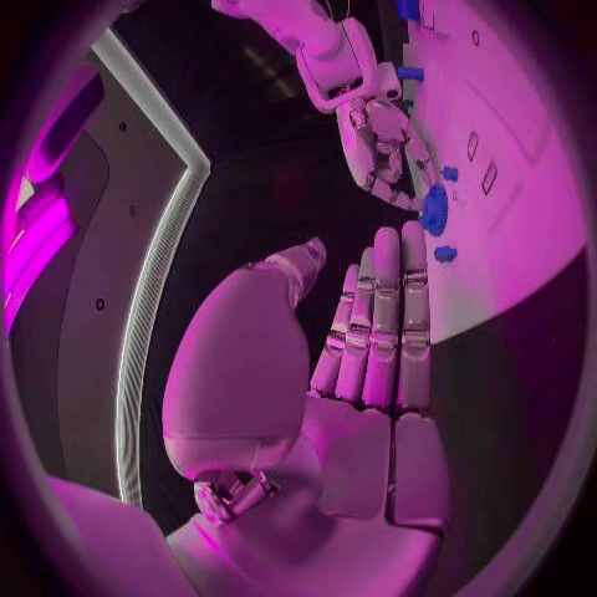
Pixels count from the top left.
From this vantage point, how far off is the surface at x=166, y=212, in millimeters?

1033 mm or so.

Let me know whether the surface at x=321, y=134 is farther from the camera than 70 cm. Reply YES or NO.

YES.

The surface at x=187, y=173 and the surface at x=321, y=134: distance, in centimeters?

It's about 118.2 cm.

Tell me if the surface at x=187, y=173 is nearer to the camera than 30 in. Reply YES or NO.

NO.

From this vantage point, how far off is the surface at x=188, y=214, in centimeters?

122.4 cm, roughly.

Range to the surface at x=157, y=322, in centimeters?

The camera is 103.1 cm from the surface at x=157, y=322.

